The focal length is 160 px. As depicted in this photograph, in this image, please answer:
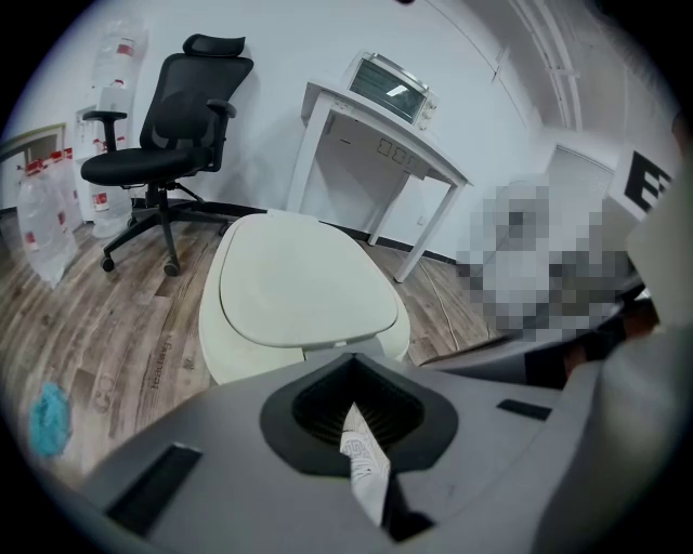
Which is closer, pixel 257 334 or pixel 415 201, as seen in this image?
pixel 257 334

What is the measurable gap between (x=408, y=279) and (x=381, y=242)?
0.505 m

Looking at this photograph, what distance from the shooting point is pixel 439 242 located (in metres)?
1.782

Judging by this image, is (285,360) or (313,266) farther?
(313,266)

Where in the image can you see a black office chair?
(174, 130)

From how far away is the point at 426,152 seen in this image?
55.1 centimetres

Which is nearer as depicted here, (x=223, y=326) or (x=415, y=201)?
(x=223, y=326)

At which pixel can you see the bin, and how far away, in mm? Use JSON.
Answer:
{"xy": [299, 285], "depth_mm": 149}

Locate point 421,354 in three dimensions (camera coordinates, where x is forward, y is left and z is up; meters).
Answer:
(0.670, -0.329, -0.363)

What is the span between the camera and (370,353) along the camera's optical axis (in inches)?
5.17

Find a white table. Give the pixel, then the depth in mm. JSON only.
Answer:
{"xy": [379, 142], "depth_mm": 672}

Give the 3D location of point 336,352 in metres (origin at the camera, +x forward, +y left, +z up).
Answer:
(0.124, 0.011, -0.062)

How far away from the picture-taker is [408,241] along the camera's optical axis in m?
1.642

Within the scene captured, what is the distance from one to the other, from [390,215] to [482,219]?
4.746ft

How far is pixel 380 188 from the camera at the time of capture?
117.6 cm

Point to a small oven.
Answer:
[391,87]

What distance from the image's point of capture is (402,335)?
0.152 metres

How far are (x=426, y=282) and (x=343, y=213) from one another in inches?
34.34

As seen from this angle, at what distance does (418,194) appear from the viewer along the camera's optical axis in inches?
51.17

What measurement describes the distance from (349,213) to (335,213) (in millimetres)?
114

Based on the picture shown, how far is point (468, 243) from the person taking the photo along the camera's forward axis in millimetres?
1976
